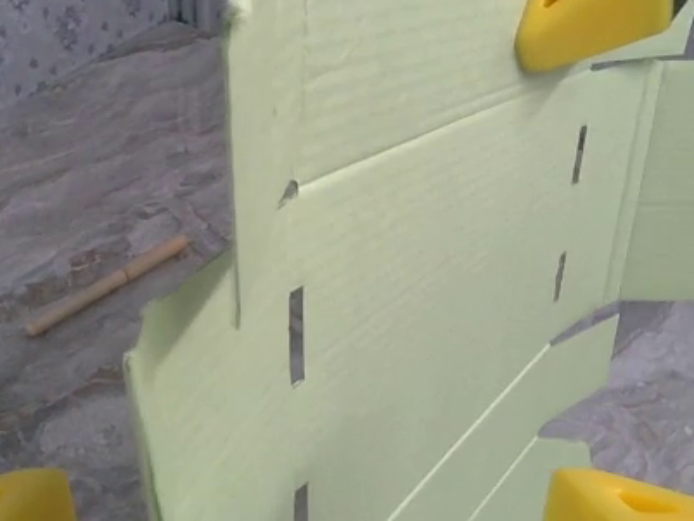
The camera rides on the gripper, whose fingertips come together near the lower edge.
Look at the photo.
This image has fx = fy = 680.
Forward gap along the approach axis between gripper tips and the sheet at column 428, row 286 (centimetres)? approximately 7.0 cm
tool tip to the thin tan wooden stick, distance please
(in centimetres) approximately 43.2 cm
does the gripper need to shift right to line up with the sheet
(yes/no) yes
